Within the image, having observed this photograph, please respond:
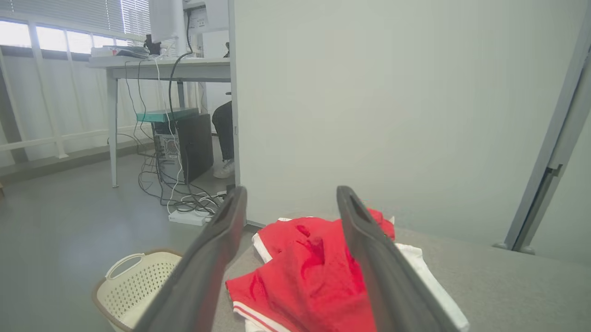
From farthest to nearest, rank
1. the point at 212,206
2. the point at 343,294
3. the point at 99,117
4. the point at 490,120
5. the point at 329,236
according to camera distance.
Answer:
the point at 99,117 > the point at 212,206 > the point at 490,120 > the point at 329,236 > the point at 343,294

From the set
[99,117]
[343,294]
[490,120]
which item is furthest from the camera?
[99,117]

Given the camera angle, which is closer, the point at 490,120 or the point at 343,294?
the point at 343,294

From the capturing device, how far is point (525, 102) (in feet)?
1.791

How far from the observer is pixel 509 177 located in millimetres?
604

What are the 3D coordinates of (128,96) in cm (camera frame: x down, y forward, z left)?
(-55.3, 191.4, 141.5)

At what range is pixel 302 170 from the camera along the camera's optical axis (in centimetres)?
84.6

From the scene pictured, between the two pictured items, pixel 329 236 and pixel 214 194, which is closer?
pixel 329 236

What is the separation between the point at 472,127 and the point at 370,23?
400 millimetres

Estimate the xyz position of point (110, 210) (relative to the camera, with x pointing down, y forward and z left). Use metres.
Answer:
(0.319, 1.408, 1.161)

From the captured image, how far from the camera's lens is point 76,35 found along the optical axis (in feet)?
5.966

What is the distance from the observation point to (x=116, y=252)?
1.074 metres

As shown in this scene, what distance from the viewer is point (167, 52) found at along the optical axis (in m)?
0.999

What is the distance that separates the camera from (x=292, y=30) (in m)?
0.712

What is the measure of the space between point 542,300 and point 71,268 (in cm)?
152.5

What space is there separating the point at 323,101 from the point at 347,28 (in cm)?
21.7

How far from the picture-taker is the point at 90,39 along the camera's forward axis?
1908 millimetres

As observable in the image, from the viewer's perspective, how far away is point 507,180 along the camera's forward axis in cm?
60.8

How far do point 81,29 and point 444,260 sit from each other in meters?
2.782

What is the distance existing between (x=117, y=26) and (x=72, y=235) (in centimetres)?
186.3

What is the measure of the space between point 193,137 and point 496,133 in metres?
1.564

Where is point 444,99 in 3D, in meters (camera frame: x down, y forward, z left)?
(-0.167, 0.614, -0.413)
